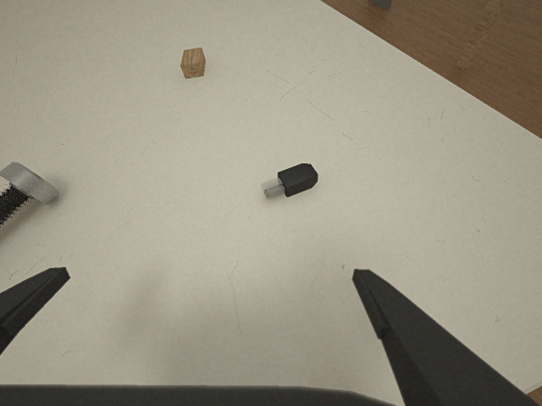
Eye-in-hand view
1. How far does point x=354, y=8 lie from the point of view of this shot, in inches? Format: JSON
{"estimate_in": 90.1}
2. Which of these is closer to the viewer: the block seen at x=192, y=63 or the bolt seen at x=5, y=204? Format: JSON
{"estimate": "bolt"}
3. Estimate the true distance between point x=39, y=117 and point x=358, y=14. Give it in inches. Format: JSON
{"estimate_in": 105.8}
4. Okay, the plug seen at x=291, y=181 versus point x=269, y=69: which one's closer to the camera? Format: JSON
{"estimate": "plug seen at x=291, y=181"}
5. Along the viewing direction, how far away is point x=39, y=117, in inches? Format: JSON
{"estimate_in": 11.1}
